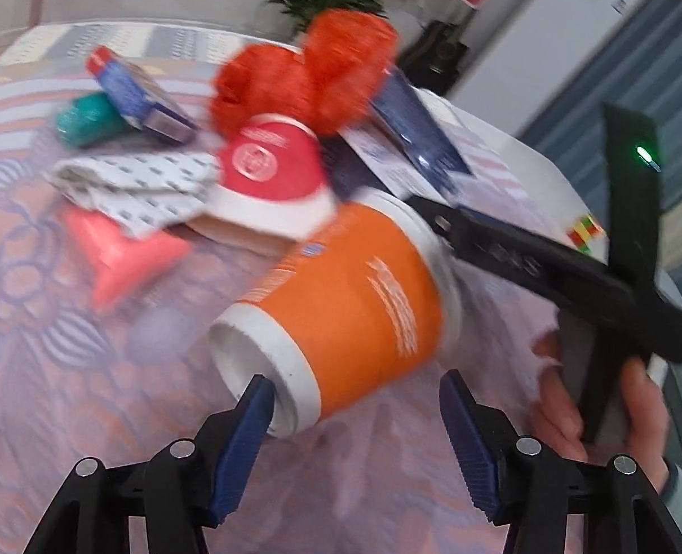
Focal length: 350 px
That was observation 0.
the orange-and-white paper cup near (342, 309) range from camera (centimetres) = 12.9
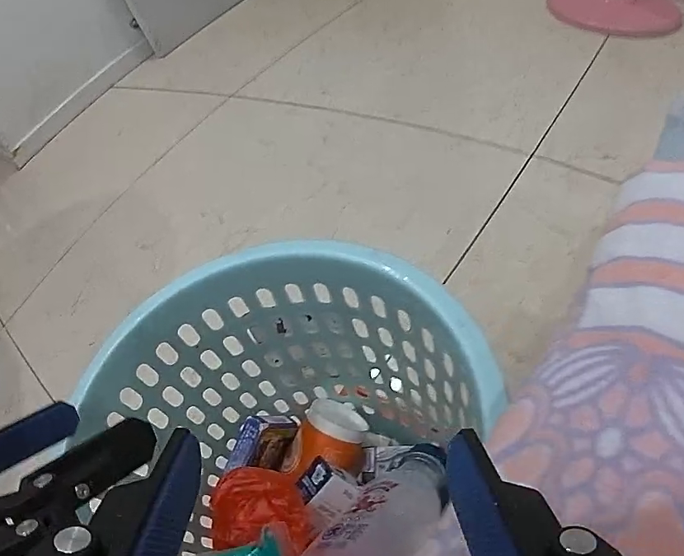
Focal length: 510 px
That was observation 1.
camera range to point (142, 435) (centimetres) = 16.2
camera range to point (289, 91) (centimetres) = 117.5
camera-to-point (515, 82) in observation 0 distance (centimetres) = 156.5
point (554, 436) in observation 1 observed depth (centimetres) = 14.4
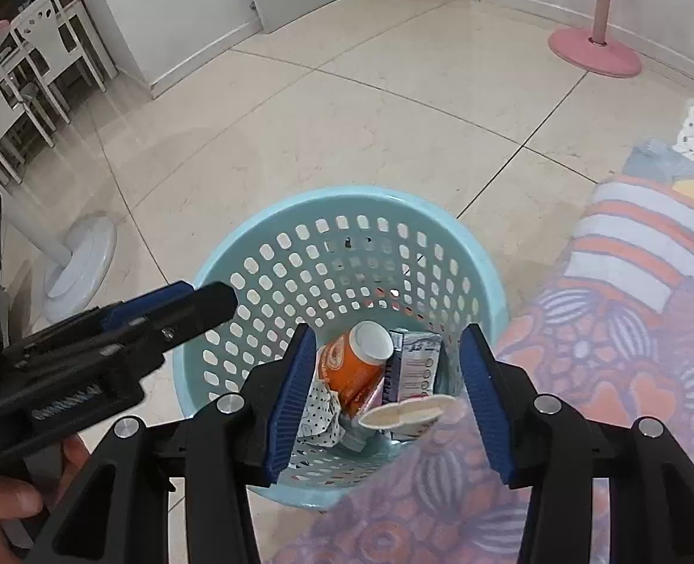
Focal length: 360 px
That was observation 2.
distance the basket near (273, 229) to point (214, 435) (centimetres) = 29.0
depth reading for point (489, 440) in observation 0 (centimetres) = 7.6
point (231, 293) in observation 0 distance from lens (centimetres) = 17.1
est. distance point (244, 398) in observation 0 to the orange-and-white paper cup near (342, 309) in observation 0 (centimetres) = 5.0
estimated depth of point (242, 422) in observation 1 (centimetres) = 41.2
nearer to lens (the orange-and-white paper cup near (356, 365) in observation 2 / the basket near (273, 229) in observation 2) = basket
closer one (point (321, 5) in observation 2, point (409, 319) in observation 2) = point (409, 319) in observation 2
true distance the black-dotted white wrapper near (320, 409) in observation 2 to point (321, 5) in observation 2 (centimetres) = 202.0
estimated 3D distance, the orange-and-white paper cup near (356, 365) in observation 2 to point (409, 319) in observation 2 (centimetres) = 9.5
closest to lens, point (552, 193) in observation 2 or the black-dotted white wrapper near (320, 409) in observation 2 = black-dotted white wrapper near (320, 409) in observation 2
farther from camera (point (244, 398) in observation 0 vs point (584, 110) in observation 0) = point (584, 110) in observation 0
